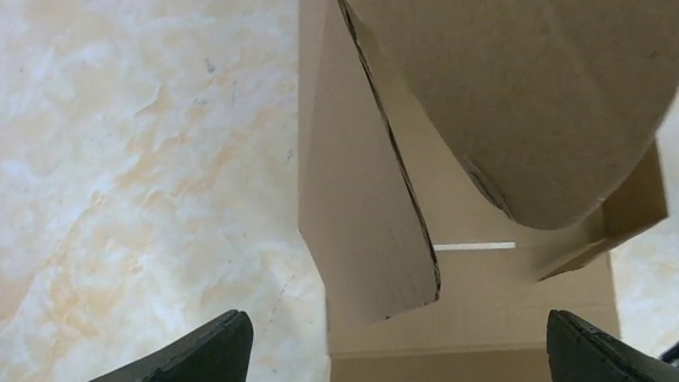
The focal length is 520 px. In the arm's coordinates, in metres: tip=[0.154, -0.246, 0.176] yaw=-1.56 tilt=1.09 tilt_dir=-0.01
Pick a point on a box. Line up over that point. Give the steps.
Box: pixel (468, 204)
Going straight down, the gripper lands at: (385, 349)
Offset right in the image ~ 0.053 m
Offset up in the image ~ 0.091 m
Image right, in the arm's axes = (cos(yaw), sin(yaw)) = (cos(-1.56), sin(-1.56)) = (0.011, -1.000)
Image up, in the arm's axes = (-sin(yaw), cos(yaw)) = (1.000, 0.011)
Move = offset right * image right + offset up * image up = 0.053 * (0.011, -1.000) + 0.091 * (1.000, 0.011) = (0.092, -0.052) m
New position = tip + move = (0.154, -0.246) + (0.092, -0.052) = (0.246, -0.298) m
Length of the move = sqrt(0.092**2 + (-0.052)**2) = 0.106 m
Lined up before the move (within 0.02 m)? 0.106 >= 0.02, so no
